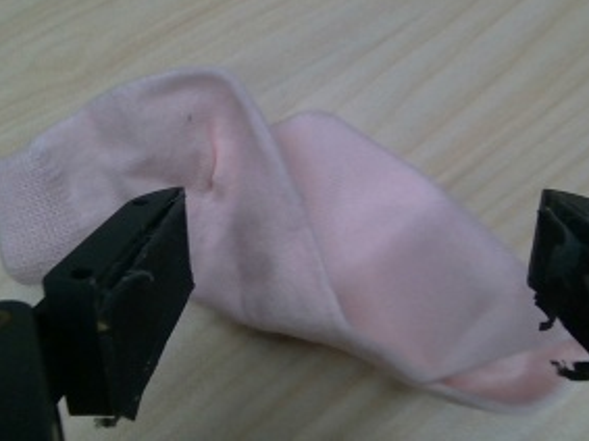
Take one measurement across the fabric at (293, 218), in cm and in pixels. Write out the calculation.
Actual size ≈ 6.1 cm
Opposite edges: (263, 328), (322, 114)
Size in the image = √((322 − 263)² + (328 − 114)²) = 222 px
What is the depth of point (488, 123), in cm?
14.5
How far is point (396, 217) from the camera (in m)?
0.12
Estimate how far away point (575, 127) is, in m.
0.15
